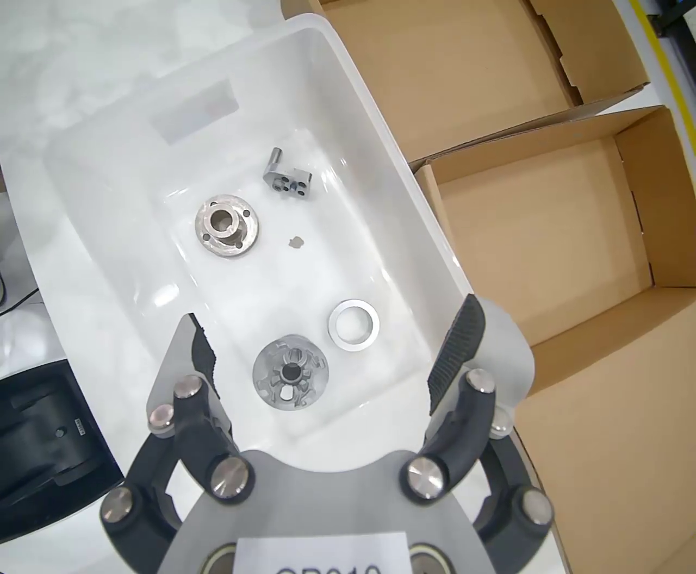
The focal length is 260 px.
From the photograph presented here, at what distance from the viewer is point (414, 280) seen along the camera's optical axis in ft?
0.845

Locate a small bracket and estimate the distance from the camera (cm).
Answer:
(289, 176), 24.0 cm

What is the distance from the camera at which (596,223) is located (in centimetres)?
29.8

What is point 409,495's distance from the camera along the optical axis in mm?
56

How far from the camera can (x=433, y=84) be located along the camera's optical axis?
27.1 cm

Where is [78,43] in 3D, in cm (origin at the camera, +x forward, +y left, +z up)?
(22.0, 26.0, 24.2)

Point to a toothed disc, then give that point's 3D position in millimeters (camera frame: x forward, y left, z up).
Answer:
[291,374], at (201, 38, -69)

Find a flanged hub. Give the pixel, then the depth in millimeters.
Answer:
(225,225), 231 millimeters

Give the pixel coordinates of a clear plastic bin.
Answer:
(380, 136)

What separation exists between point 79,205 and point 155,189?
7.1cm

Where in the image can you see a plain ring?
(375, 325)

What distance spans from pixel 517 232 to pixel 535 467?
0.224 meters

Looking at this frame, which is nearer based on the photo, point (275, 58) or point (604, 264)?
point (275, 58)

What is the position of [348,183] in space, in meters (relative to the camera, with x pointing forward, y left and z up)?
(0.255, -0.007, 0.099)

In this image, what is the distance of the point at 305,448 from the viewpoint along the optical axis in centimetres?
25.8

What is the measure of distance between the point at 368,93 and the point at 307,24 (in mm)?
59

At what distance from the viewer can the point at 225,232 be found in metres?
0.227

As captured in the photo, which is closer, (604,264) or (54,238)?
(54,238)

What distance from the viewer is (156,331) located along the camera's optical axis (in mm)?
237

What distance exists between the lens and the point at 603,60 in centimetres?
24.0

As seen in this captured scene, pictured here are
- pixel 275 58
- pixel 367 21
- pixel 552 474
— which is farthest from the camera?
pixel 367 21

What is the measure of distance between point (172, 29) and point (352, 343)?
14.11 inches
